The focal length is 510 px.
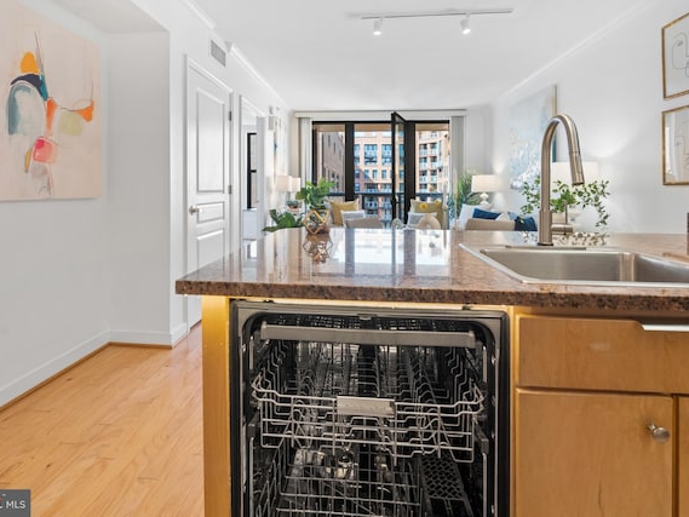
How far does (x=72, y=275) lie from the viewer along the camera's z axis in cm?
308

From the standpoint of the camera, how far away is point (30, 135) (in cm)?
259

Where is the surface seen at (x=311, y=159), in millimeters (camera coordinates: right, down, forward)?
(-539, -1631, 8405)

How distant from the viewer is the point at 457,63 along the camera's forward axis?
5451 mm

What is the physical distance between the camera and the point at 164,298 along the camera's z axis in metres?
3.44

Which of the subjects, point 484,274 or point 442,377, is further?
point 442,377

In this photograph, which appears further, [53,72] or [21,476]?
[53,72]

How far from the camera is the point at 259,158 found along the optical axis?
256 inches

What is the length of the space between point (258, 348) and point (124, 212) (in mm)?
2799

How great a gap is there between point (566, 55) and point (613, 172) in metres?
1.54

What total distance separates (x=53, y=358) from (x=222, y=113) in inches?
98.1

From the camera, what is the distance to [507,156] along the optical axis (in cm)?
714

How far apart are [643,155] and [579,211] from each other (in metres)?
0.97

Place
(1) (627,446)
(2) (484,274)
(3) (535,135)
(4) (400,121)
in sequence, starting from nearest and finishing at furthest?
(1) (627,446) < (2) (484,274) < (3) (535,135) < (4) (400,121)

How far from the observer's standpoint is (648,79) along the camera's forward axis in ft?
12.5

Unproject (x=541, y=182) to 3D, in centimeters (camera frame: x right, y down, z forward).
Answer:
(55, -21, 144)

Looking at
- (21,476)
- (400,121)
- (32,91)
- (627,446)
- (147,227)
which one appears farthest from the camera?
(400,121)

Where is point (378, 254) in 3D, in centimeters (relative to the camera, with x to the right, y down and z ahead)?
(9, -1, 134)

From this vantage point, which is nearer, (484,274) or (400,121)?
(484,274)

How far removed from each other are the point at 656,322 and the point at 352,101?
22.9 feet

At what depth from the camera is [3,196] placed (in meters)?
2.40

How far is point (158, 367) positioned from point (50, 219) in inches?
41.2

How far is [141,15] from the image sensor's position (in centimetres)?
301
